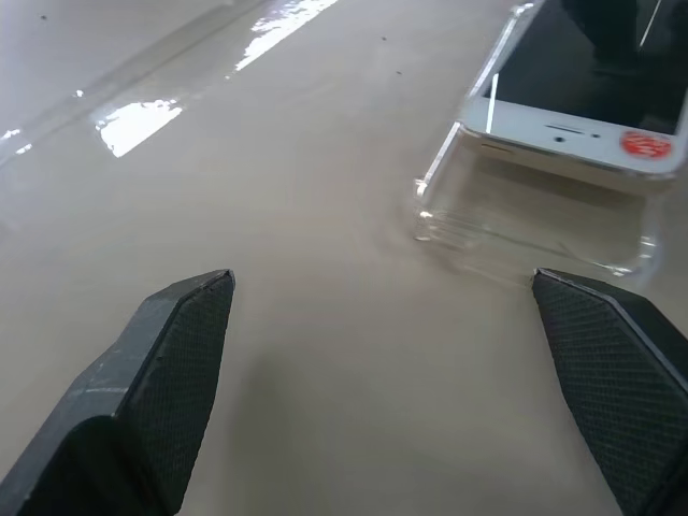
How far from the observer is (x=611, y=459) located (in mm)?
70

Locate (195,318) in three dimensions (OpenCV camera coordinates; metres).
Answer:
(-0.027, 0.011, 0.077)

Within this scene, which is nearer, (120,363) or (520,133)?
(120,363)

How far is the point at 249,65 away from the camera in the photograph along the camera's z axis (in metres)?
0.181

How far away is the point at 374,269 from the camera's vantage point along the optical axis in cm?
11.4

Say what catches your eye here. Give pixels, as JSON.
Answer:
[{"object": "clear plastic phone case", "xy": [505, 230]}]

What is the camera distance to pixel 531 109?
0.116 meters

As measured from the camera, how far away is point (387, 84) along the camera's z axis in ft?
0.514

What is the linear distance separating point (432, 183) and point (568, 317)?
0.057 m

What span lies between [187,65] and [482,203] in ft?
0.481

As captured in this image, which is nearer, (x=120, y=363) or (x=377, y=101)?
(x=120, y=363)

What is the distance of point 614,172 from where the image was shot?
104mm

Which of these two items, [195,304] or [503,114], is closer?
[195,304]

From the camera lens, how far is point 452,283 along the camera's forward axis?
0.109m

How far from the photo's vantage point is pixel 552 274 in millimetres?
90

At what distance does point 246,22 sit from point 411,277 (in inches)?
6.37

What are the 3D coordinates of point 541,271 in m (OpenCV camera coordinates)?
(0.044, 0.003, 0.093)
